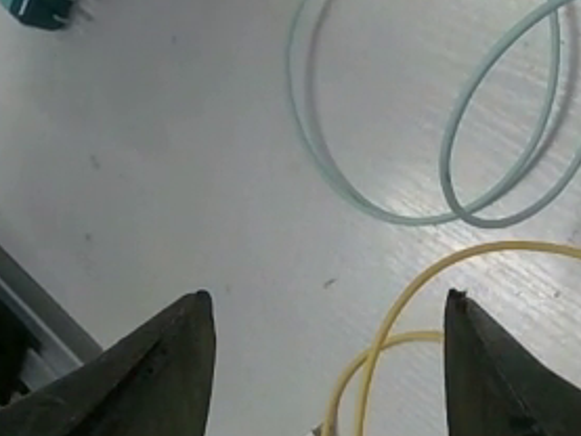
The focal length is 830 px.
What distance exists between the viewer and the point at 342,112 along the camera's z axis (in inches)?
13.67

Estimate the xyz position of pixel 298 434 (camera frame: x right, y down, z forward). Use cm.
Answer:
(0.4, 9.5, 36.4)

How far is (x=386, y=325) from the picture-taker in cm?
27.3

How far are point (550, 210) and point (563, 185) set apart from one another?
0.075 feet

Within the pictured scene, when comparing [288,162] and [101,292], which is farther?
[101,292]

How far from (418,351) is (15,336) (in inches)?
10.15

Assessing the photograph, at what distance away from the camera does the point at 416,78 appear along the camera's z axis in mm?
324

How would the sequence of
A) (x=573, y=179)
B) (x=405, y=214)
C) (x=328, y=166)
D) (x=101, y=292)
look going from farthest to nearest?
(x=101, y=292)
(x=328, y=166)
(x=405, y=214)
(x=573, y=179)

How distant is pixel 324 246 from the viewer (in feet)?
1.162

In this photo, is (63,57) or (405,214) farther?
(63,57)

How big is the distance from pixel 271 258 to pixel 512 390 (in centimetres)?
28.0

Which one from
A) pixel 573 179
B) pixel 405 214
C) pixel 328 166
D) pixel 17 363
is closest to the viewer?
pixel 573 179

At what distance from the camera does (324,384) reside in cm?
35.4

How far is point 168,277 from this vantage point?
41.5cm

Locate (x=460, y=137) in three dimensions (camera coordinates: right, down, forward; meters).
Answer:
(0.065, -0.031, 0.313)

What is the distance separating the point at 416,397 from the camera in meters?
0.325

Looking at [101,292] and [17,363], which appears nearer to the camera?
[101,292]

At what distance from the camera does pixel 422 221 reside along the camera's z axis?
323 millimetres

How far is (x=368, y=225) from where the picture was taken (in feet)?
1.114

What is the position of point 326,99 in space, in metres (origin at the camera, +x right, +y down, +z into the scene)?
(0.016, -0.051, 0.353)

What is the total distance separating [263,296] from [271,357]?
0.027 meters

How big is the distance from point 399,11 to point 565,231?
4.40 inches

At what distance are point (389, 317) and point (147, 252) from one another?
18.5 centimetres
